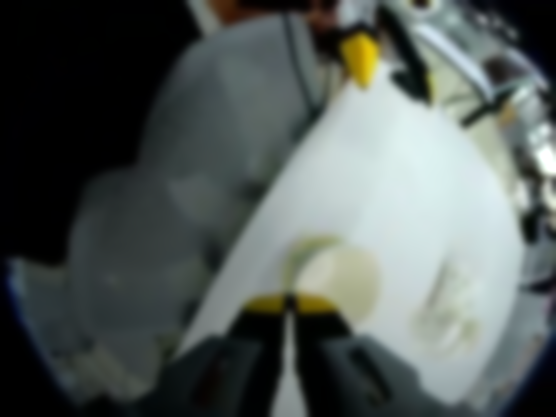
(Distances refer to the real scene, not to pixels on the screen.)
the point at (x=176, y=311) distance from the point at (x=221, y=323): 6.8 centimetres
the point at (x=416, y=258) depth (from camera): 23.5 centimetres
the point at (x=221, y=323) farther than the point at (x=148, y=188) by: 6.9 centimetres
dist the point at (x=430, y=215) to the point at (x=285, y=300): 29.2 centimetres
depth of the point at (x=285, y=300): 10.2 centimetres
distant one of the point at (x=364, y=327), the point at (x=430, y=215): the point at (x=430, y=215)
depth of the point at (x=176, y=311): 19.4 centimetres
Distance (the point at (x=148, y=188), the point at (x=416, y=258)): 35.9 centimetres
